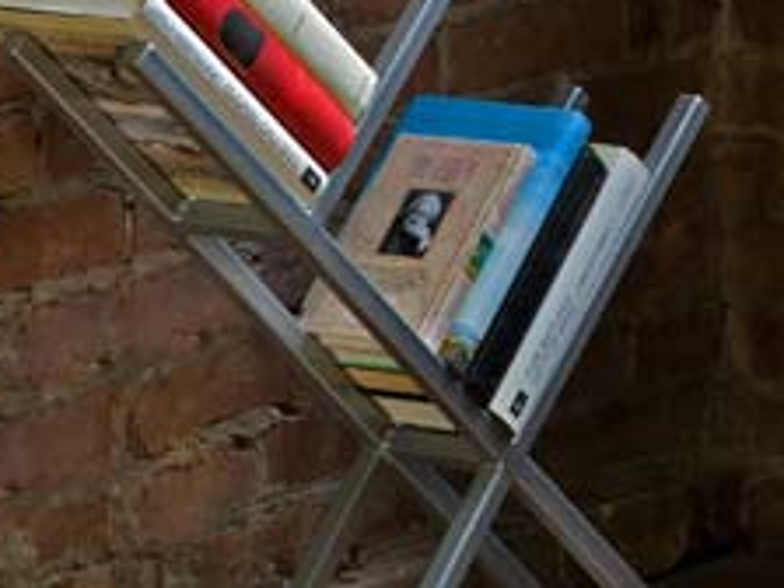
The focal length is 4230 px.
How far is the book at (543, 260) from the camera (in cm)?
340.2
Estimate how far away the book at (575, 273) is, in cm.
342.6
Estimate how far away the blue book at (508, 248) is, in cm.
338.9
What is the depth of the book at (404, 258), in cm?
336.2
